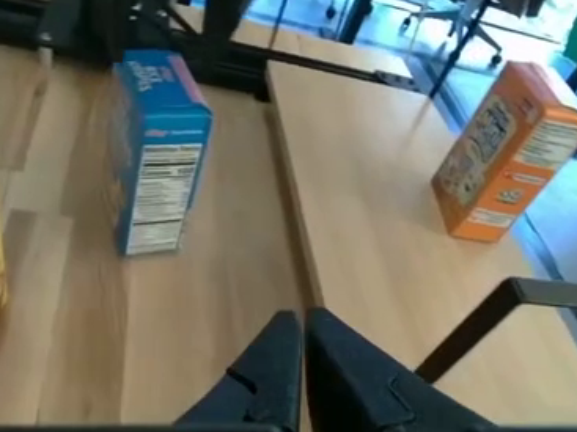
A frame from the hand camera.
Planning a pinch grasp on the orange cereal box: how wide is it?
3.0 in
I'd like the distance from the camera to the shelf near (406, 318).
13.3 in
